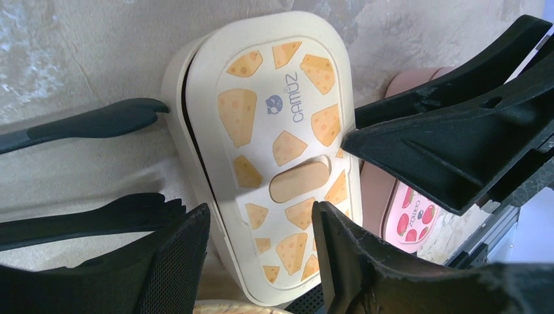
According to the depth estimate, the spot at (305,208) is 184mm from the camera.
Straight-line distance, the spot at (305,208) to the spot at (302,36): 104mm.
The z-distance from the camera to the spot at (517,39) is 162mm.
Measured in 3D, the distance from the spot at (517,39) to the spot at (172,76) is 195mm.
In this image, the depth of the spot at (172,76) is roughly 137mm.
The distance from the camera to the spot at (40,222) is 132mm.
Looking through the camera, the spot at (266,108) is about 151mm away.
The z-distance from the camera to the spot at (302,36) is 150mm.
